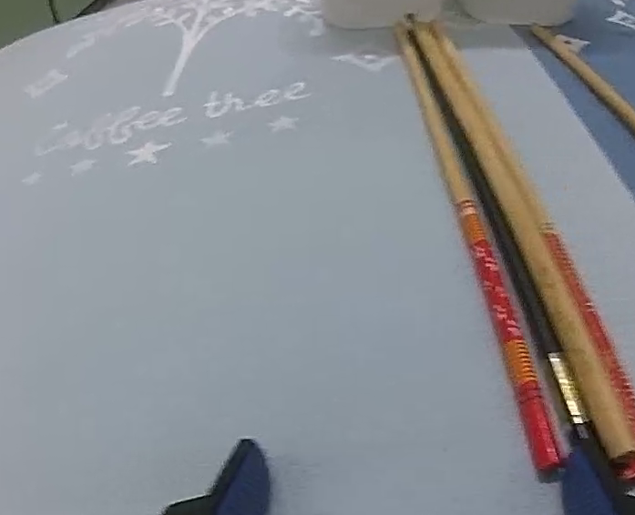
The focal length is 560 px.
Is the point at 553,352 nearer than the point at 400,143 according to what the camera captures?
Yes

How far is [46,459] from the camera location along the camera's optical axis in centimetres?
13.1

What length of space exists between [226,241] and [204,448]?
7.0 cm

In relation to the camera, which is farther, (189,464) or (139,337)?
(139,337)

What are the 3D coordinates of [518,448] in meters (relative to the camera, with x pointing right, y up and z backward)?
(0.045, -0.044, -0.117)

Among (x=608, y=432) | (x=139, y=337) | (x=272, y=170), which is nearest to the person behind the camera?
(x=608, y=432)

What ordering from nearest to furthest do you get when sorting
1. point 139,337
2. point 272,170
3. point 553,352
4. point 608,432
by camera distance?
point 608,432 → point 553,352 → point 139,337 → point 272,170

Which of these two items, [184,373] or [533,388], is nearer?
[533,388]

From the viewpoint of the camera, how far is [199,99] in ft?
0.796

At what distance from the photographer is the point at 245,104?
23.4 centimetres

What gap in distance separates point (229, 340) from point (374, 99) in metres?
0.124

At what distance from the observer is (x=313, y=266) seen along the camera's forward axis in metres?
0.164

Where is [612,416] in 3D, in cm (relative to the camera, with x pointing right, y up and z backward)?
(6.5, -3.5, -10.9)

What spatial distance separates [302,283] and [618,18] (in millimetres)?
259

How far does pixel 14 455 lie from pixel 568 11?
32.0cm

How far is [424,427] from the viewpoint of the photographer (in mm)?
124

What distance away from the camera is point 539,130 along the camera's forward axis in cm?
19.9

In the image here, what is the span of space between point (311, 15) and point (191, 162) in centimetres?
13.8

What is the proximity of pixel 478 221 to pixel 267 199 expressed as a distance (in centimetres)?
7.0

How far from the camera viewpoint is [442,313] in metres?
0.146

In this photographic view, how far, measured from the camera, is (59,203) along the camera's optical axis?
205mm

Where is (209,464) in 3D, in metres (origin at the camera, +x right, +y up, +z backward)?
(-0.027, -0.048, -0.125)

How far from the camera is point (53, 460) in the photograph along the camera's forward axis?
0.426ft
